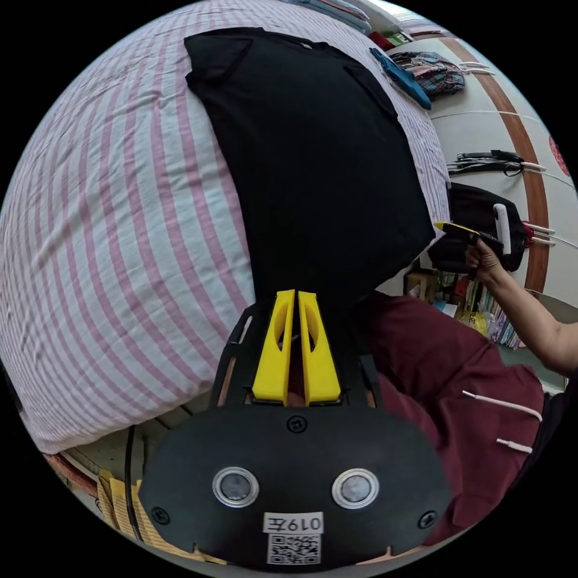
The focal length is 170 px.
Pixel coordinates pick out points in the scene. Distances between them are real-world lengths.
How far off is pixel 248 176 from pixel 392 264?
344 millimetres

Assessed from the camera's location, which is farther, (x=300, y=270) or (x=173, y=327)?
(x=300, y=270)

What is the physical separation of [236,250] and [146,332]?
0.526 ft

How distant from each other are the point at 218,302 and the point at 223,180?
16.0cm

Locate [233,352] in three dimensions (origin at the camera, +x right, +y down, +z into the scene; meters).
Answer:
(-0.028, 0.029, 0.077)

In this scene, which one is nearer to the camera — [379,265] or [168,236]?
[168,236]

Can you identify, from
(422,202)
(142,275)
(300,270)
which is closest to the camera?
(142,275)

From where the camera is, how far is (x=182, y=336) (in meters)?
0.193

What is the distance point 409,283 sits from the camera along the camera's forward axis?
1.684 meters

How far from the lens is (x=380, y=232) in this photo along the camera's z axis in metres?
0.311

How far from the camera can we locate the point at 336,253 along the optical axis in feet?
0.873

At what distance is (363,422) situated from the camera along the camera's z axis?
0.146ft

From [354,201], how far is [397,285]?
68.34 inches

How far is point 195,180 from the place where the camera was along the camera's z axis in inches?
6.59

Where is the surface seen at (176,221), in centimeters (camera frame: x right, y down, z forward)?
(-13.8, -8.5, 16.6)

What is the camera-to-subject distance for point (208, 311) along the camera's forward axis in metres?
0.203

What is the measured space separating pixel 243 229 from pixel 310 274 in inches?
4.58

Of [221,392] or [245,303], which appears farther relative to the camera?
[245,303]

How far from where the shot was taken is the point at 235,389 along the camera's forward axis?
0.062 metres

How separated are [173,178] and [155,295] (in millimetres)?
147

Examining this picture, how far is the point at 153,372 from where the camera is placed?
0.176 meters

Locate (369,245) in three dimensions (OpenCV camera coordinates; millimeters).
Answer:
(151, -90, 299)

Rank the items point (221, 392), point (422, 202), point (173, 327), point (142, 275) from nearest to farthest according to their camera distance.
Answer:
point (221, 392)
point (142, 275)
point (173, 327)
point (422, 202)
